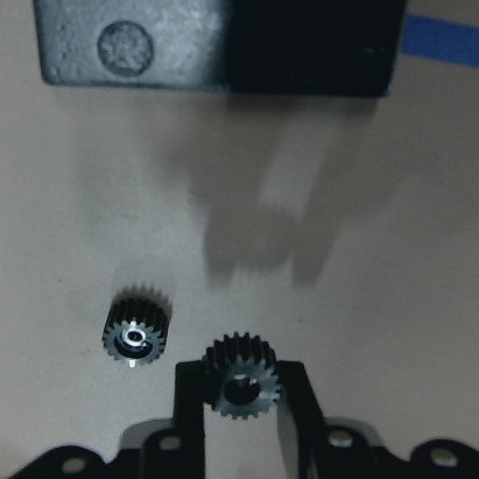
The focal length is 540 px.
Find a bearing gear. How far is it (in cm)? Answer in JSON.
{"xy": [239, 363], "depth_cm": 14.5}
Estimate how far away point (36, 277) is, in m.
0.183
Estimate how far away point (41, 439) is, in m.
0.224
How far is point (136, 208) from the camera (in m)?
0.168
